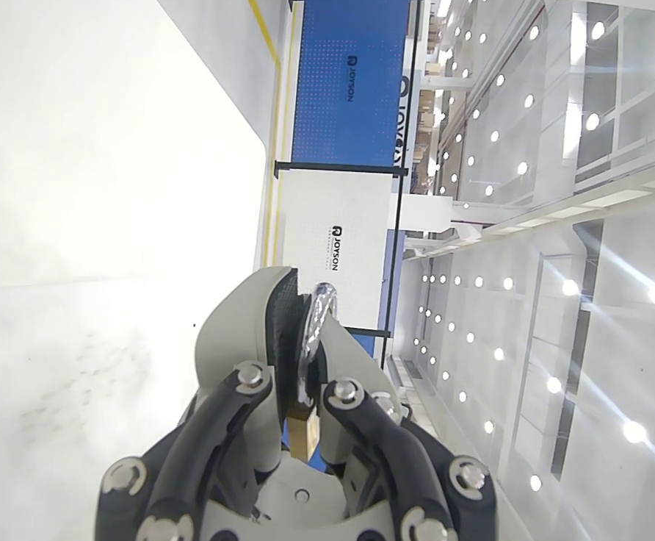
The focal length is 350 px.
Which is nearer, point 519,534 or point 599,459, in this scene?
point 599,459

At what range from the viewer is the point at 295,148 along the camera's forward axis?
316.6 cm

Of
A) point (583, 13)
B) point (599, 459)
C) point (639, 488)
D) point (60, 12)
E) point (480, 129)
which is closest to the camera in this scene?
point (60, 12)

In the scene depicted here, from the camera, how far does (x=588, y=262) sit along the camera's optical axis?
238.72 inches

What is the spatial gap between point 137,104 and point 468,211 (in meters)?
8.231

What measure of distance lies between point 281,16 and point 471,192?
6.756 metres

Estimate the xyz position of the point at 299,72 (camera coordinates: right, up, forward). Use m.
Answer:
(-0.238, 1.689, 3.118)

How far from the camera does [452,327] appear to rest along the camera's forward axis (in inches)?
353.77

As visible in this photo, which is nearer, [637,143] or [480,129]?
[637,143]

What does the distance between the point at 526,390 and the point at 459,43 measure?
25.900 ft

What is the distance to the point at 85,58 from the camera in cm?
23.6

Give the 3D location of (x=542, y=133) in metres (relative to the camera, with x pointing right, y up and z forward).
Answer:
(3.901, 2.483, 6.683)

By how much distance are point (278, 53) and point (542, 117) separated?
231.56 inches

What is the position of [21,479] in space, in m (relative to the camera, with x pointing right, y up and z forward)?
(-0.204, -0.138, 0.199)

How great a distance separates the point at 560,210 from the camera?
6.147 m

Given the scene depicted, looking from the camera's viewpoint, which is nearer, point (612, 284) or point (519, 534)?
point (612, 284)

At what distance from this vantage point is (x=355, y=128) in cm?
310.2

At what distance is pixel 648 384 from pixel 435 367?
490.6 centimetres

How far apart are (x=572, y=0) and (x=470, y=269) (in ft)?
21.285

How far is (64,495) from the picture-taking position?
9.26 inches

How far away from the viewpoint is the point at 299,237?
10.569ft

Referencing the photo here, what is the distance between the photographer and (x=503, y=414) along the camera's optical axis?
7288 mm

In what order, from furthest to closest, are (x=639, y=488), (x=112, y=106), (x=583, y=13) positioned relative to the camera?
1. (x=583, y=13)
2. (x=639, y=488)
3. (x=112, y=106)
